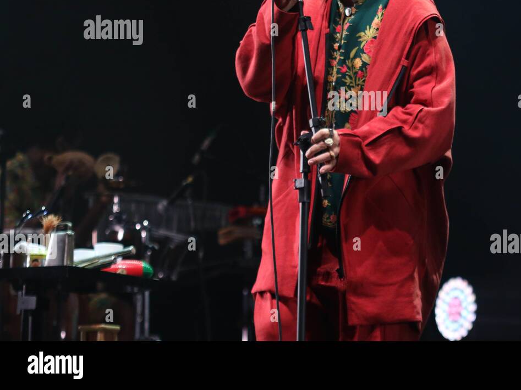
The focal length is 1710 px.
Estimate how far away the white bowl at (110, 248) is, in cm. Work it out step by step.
Edges: (93, 249), (123, 245)
Physical size ~ 12.3 cm
Size in pixels = sqrt((123 - 93)**2 + (249 - 245)**2) = 30 px
Distance from the camera = focal length * physical size / size in pixels = 1710 * 12.3 / 30 = 701.1 cm
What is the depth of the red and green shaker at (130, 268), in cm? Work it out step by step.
Edges: (101, 269), (152, 276)
Physical size ~ 19.6 cm
Size in pixels = sqrt((152 - 101)**2 + (276 - 269)**2) = 51 px
Distance from the camera = focal length * physical size / size in pixels = 1710 * 19.6 / 51 = 657.2 cm
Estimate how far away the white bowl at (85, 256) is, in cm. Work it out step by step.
Edges: (73, 255), (95, 253)
Physical size ~ 8.6 cm
Size in pixels = sqrt((95 - 73)**2 + (255 - 253)**2) = 22 px
Distance from the camera = focal length * physical size / size in pixels = 1710 * 8.6 / 22 = 668.5 cm
